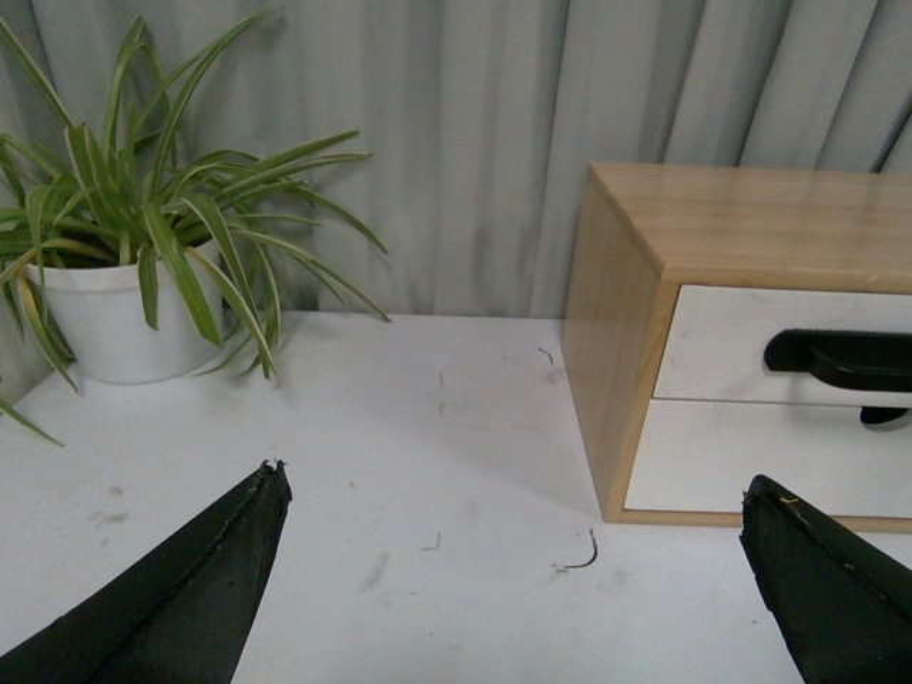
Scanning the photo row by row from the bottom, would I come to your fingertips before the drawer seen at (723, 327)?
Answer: yes
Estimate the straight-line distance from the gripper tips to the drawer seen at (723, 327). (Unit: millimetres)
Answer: approx. 285 mm
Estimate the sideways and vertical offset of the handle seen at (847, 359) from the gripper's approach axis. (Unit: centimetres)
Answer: right: 22.2 cm, then down: 10.2 cm
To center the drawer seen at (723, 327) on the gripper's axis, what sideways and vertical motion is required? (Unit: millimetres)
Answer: right: 152 mm, then down: 89 mm
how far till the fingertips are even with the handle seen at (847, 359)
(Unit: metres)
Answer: approx. 0.207 m
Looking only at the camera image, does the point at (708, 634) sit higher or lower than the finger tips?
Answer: lower
